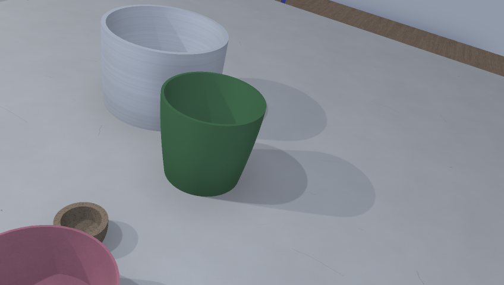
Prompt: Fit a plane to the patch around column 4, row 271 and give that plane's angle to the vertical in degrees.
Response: Approx. 10°.

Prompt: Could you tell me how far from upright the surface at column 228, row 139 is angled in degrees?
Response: Approx. 4°.

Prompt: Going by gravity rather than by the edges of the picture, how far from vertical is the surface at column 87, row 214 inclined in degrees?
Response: Approx. 6°.

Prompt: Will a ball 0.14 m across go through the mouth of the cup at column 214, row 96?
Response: No.

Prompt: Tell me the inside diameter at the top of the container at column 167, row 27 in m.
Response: Approx. 0.11 m.

